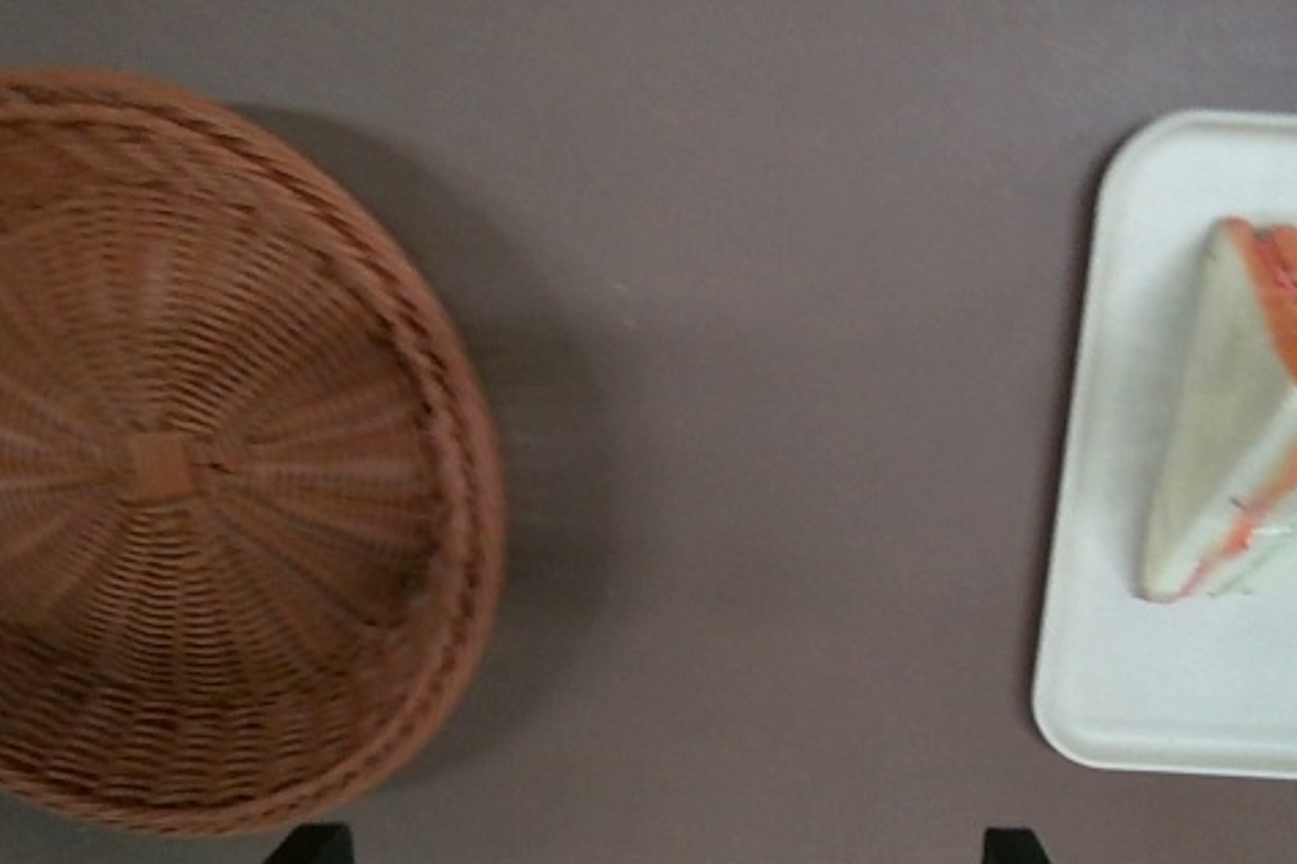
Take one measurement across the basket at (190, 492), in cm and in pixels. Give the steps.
Physical size ≈ 28.2 cm
Edge pixels: (187, 94), (187, 832)
Apparent size = 832 − 94 = 738 px
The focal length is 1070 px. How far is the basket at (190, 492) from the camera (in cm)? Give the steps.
Distance = focal length × physical size ÷ apparent size = 1070 × 28.2 ÷ 738 = 40.9 cm
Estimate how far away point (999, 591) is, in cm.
44.6
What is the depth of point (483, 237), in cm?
41.2
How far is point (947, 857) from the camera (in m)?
0.48
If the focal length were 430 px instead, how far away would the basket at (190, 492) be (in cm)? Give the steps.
Distance = focal length × physical size ÷ apparent size = 430 × 28.2 ÷ 738 = 16.4 cm
